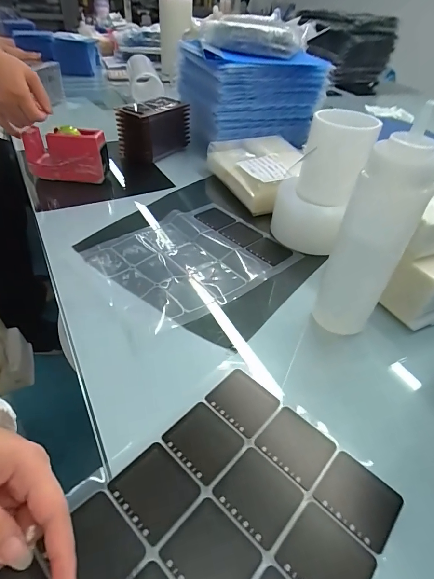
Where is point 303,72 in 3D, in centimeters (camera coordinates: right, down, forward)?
(16.8, -42.4, 66.9)

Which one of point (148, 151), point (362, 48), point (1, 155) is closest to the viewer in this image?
point (148, 151)

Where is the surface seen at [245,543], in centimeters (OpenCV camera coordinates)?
(2.0, 17.8, 24.1)

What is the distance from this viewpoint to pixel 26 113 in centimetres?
54.1

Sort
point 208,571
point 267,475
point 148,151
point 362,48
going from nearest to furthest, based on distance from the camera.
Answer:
1. point 208,571
2. point 267,475
3. point 148,151
4. point 362,48

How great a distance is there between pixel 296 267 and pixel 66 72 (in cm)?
136.3

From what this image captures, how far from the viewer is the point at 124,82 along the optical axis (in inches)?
49.09

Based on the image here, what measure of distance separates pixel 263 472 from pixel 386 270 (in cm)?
22.3

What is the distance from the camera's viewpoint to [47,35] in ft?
4.027

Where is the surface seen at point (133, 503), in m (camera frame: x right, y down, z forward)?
(-0.062, 0.157, 0.253)

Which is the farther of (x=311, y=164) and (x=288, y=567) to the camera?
(x=311, y=164)

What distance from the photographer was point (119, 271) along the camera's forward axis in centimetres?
45.2

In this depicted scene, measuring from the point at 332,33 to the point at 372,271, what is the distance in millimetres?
1248

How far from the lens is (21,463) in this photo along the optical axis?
0.737ft

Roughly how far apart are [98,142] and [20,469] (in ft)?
1.697

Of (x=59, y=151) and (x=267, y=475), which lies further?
(x=59, y=151)

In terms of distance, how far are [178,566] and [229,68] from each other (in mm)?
716

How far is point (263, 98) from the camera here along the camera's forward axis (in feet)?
2.257

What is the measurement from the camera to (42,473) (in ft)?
0.742

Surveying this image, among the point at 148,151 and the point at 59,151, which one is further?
the point at 148,151

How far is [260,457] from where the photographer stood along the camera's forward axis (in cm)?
28.7

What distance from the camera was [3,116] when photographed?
1.836 ft

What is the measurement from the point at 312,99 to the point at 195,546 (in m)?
0.784
